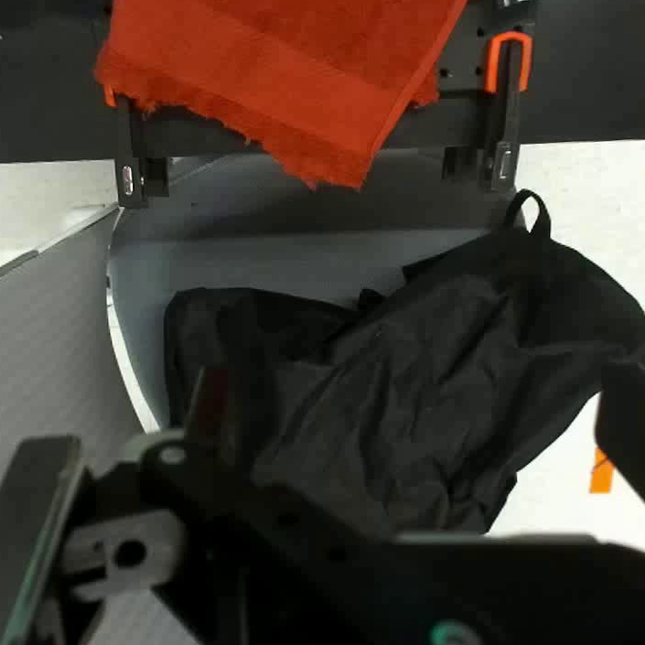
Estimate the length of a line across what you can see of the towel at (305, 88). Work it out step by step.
Physical size: about 22.5 cm
Opposite edges: (104, 88), (435, 88)
Size in pixels = 435 - 104 = 331 px
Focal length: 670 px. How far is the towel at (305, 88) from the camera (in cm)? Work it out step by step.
Distance = focal length * physical size / size in pixels = 670 * 22.5 / 331 = 45.5 cm
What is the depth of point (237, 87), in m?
0.464
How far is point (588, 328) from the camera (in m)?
0.601
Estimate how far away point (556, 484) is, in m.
1.446
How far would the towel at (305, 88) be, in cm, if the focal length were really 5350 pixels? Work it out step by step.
Distance = focal length * physical size / size in pixels = 5350 * 22.5 / 331 = 363.7 cm
